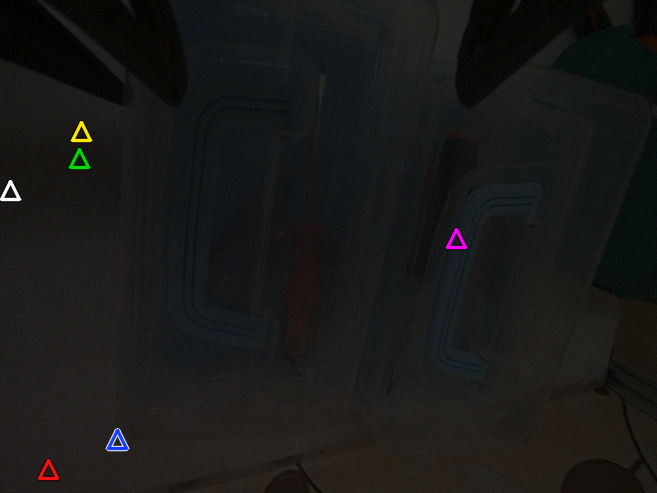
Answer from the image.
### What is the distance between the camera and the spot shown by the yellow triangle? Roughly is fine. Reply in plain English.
About 0.22 m from the camera.

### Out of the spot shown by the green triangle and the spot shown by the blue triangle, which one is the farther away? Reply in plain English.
The farther one is the spot shown by the blue triangle.

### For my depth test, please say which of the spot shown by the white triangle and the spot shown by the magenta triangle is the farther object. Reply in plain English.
My answer is the spot shown by the white triangle.

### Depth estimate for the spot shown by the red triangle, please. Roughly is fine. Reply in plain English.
The camera is 0.28 m from the spot shown by the red triangle.

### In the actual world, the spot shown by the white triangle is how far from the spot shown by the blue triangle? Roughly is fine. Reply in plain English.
0.25 m

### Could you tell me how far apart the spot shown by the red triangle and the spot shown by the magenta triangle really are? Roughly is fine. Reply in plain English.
0.45 m

